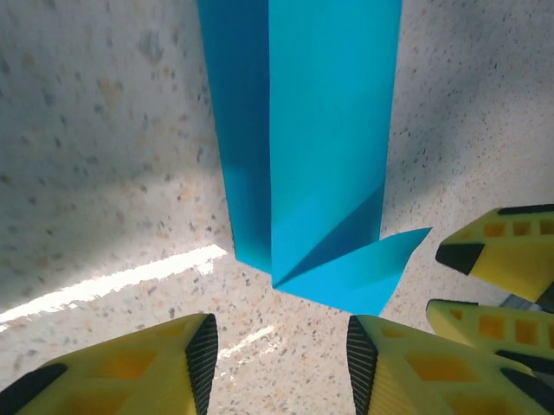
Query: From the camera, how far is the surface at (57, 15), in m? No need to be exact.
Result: 0.08 meters
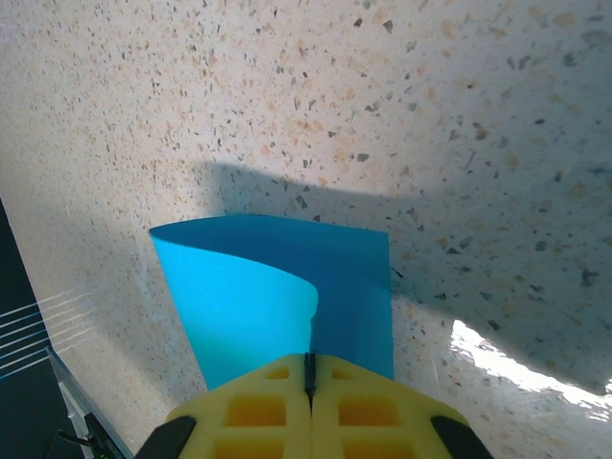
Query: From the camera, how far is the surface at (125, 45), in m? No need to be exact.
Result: 0.17 meters
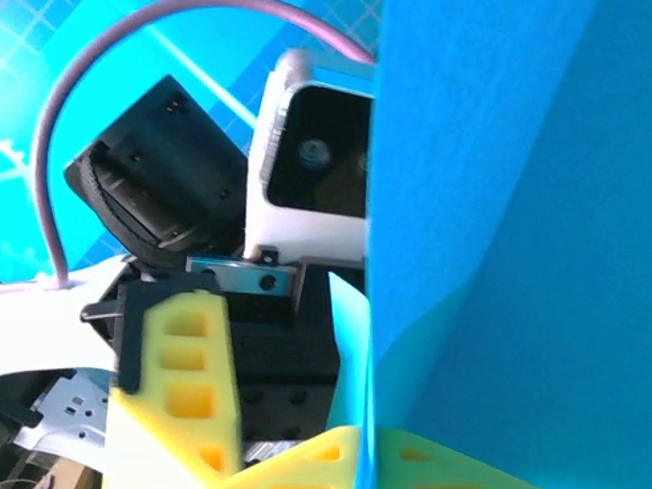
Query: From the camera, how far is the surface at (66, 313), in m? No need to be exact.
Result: 0.32 meters
